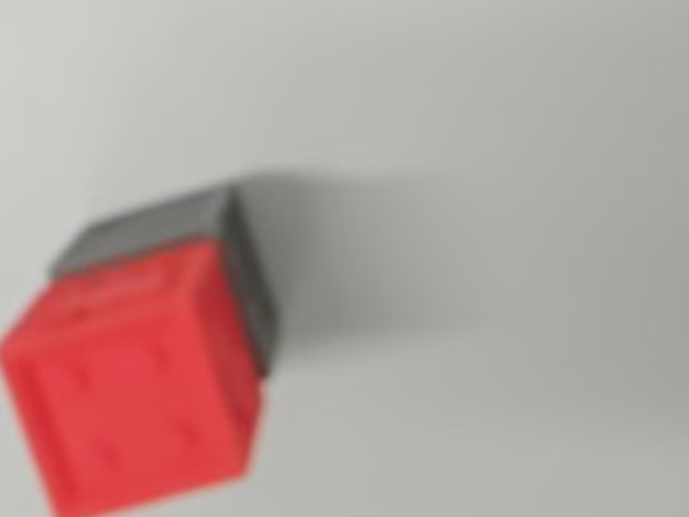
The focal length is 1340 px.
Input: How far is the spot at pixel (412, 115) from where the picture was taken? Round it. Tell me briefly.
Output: 44 cm, roughly.
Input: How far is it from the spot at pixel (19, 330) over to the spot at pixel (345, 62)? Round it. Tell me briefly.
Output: Close to 14 cm.
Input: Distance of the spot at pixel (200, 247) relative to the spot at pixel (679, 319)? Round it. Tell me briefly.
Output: 17 cm or so.
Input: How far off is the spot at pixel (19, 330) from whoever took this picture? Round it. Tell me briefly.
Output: 37 cm or so.
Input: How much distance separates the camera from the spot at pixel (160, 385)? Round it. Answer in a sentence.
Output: I'd estimate 37 cm.
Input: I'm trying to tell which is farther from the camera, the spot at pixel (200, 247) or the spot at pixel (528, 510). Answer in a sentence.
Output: The spot at pixel (528, 510) is the farther one.
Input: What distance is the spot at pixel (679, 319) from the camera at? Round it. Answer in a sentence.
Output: The depth is 46 cm.
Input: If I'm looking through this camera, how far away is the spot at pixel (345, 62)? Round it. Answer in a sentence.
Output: The depth is 44 cm.
